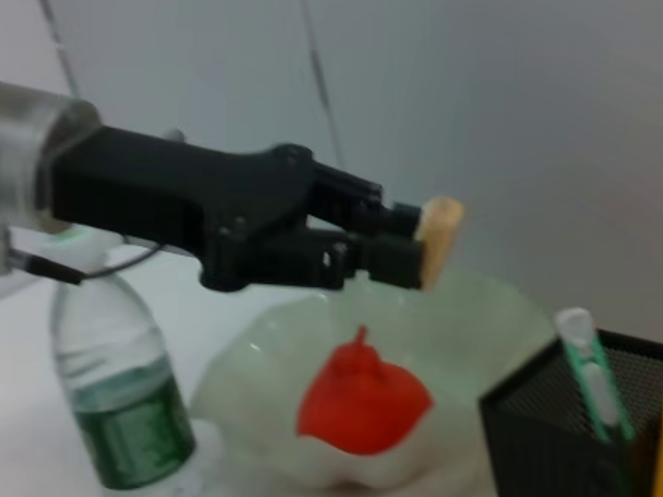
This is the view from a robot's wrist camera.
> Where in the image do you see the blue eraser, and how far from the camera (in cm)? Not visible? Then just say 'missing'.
missing
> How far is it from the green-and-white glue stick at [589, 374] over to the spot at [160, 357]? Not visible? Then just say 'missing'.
Approximately 24.9cm.
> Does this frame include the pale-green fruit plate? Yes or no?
Yes.
